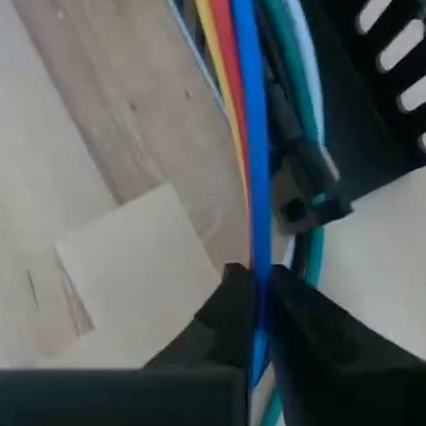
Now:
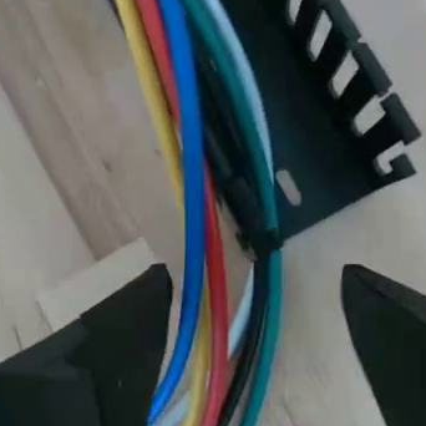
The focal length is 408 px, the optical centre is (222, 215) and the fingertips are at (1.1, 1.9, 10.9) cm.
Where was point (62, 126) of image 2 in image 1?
[86, 63]
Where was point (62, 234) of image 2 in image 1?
[82, 176]
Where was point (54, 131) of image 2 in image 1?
[76, 68]
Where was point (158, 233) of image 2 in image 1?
[189, 181]
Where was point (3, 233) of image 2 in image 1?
[17, 173]
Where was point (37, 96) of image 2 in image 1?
[59, 31]
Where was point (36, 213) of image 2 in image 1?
[54, 153]
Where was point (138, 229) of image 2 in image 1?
[164, 173]
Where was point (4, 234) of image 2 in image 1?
[18, 175]
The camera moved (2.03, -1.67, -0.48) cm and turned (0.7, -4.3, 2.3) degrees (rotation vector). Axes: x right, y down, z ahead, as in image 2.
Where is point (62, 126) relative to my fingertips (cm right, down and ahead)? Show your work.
Match in image 1: (86, 63)
Lens distortion: small
Without the rotation = (86, 63) rotated by (-0.7, 4.3, -2.3) degrees = (114, 77)
Parallax in x = 114 - 62 = 52 px
Pixels from centre = 114 - 222 = -108 px
Depth = (focal length * move right - pixels from centre * move ahead) / parallax = (408 * 2.03 - (-108) * (-0.48)) / 52 = (828.24 - 51.84) / 52 = 776.4 / 52 = 14.9 cm
Right of the camera = (x - centre x) * depth / focal length = (62 - 222) * 14.9 / 408 = -5.8 cm
Down from the camera = (y - centre y) * depth / focal length = (126 - 215) * 14.9 / 408 = -3.3 cm
From the fingertips = (right, down, depth) - fingertips = (-5.8, -3.3, 14.9) - (1.1, 1.9, 10.9) = (-6.9, -5.2, 4.0) cm
Between the fingers? no
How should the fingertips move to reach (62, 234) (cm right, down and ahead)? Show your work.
Match in image 1: (82, 176)
Lens distortion: small
Without the rotation = (82, 176) rotated by (-0.7, 4.3, -2.3) degrees = (114, 187)
Parallax in x = 114 - 62 = 52 px
Pixels from centre = 114 - 222 = -108 px
Depth = (focal length * move right - pixels from centre * move ahead) / parallax = (408 * 2.03 - (-108) * (-0.48)) / 52 = (828.24 - 51.84) / 52 = 776.4 / 52 = 14.9 cm
Right of the camera = (x - centre x) * depth / focal length = (62 - 222) * 14.9 / 408 = -5.8 cm
Down from the camera = (y - centre y) * depth / focal length = (234 - 215) * 14.9 / 408 = 0.7 cm
From the fingertips = (right, down, depth) - fingertips = (-5.8, 0.7, 14.9) - (1.1, 1.9, 10.9) = (-6.9, -1.2, 4.0) cm
Between the fingers? no
